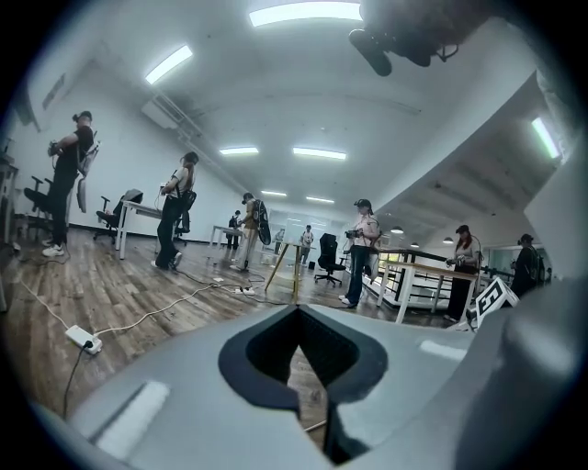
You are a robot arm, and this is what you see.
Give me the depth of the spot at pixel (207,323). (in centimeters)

I'd estimate 78.3 cm.

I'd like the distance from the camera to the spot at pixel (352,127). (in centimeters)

Roughly 229.3 cm from the viewpoint.

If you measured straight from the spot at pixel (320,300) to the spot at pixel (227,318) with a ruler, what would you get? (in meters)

Close to 1.263 m.

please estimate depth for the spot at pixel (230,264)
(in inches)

About 104.5 in.

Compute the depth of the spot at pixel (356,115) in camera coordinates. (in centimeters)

The spot at pixel (356,115) sits about 198.9 cm away.

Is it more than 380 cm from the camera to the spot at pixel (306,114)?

no

